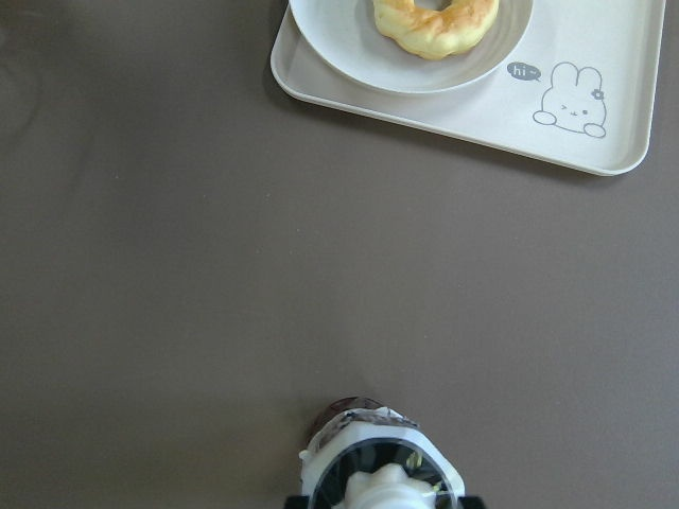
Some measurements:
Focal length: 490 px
Prompt: Between the spot at pixel column 663, row 278 and the spot at pixel column 598, row 484, what's the distance, in inches?
Response: 6.3

Prompt: 10 inches — is the spot at pixel column 663, row 278 closer than that to the camera?
Response: No.

Prompt: How far off is the spot at pixel column 89, row 489 from whoever took this picture, in inches?
Response: 12.9

Prompt: depth from camera for the spot at pixel column 73, row 214
In inches, please.
Response: 14.6

Prompt: Tell me how far into the scene the spot at pixel column 307, row 427 sits, measured from the camera. In inches, please.
Response: 13.4

Prompt: What's the distance from my viewpoint to the spot at pixel column 69, row 410, in inches?
Response: 13.3

